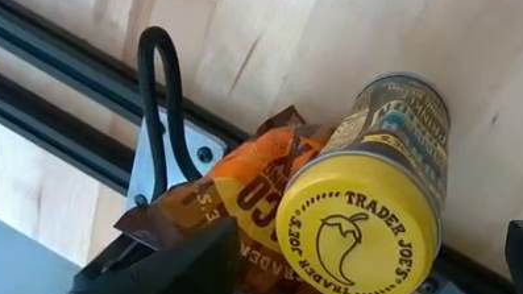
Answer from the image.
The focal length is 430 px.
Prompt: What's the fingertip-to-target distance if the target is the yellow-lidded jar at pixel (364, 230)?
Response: Approximately 1.4 centimetres.

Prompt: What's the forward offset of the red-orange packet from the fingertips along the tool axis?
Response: Approximately 5.4 centimetres.

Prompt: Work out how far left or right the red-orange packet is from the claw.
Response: Left 3.8 centimetres.

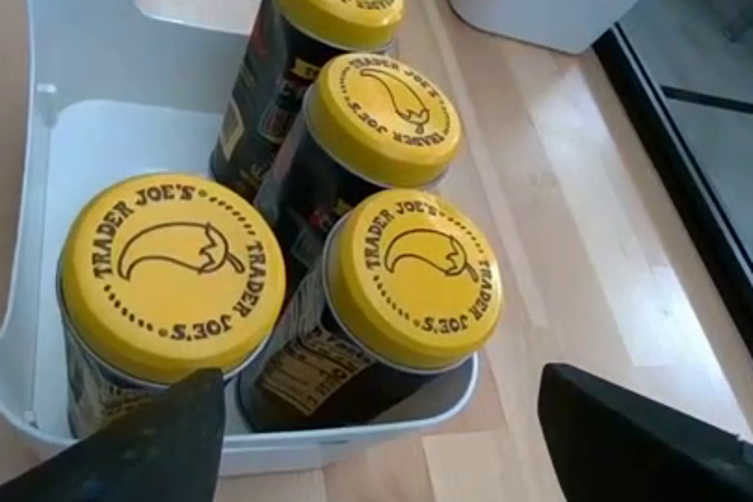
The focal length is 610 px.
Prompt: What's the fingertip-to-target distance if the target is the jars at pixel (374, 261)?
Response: Approximately 4.9 centimetres.

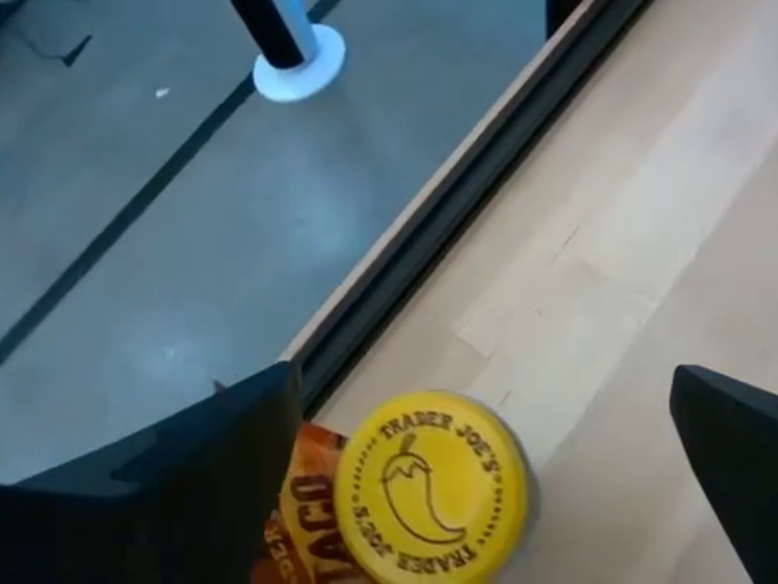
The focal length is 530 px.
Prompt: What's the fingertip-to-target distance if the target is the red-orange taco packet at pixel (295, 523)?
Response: Approximately 7.0 centimetres.

